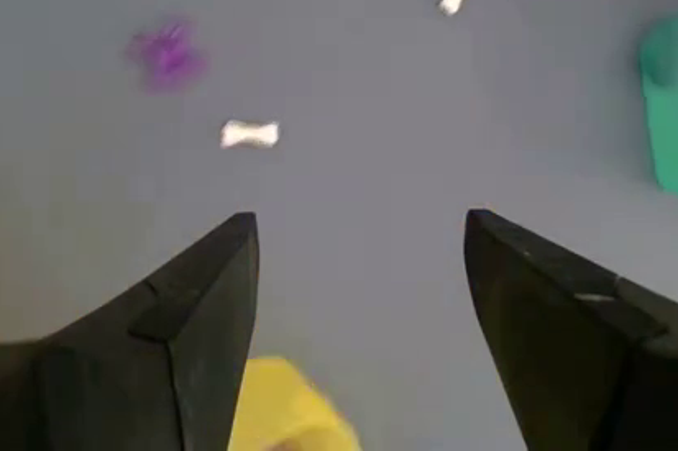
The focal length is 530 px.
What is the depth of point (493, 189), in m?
0.295
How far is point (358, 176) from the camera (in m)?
0.267
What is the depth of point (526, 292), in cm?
8.0
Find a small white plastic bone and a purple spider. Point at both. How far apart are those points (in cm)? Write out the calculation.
Small white plastic bone: at (240, 133), depth ≈ 24.1 cm
Purple spider: at (168, 54), depth ≈ 22.7 cm
Difference in the image plane ≈ 4.4 cm
Depth difference = 24.1 − 22.7 = 1.4 cm
Total distance = √(difference in the image plane² + depth difference²) = √(4.4² + 1.4²) = 4.6 cm
